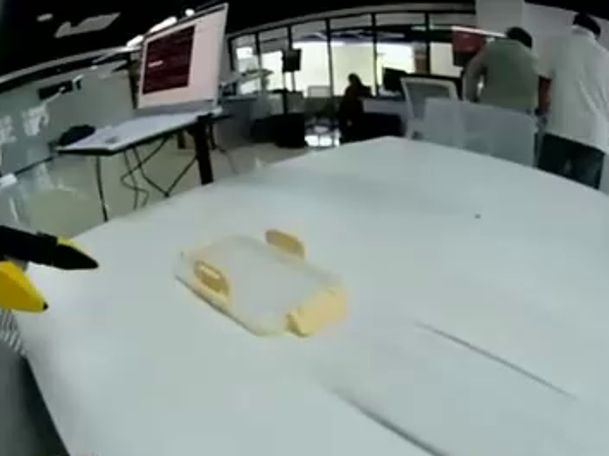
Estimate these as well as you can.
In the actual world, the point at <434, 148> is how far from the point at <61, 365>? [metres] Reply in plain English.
The direct distance between the point at <434, 148> and the point at <61, 365> works out to 1.08 metres.
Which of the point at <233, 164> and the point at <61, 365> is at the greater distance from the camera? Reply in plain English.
Between the point at <233, 164> and the point at <61, 365>, the more distant from the lens is the point at <233, 164>.
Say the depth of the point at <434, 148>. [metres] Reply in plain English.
The point at <434, 148> sits 1.06 metres from the camera.
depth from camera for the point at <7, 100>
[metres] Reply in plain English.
The point at <7, 100> has a depth from the camera of 3.98 metres.
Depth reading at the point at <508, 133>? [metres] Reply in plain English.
Along the camera's viewing axis, the point at <508, 133> is 1.25 metres out.
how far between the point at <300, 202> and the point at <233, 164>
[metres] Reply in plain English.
In the real scene, the point at <300, 202> and the point at <233, 164> are separated by 3.79 metres, point to point.
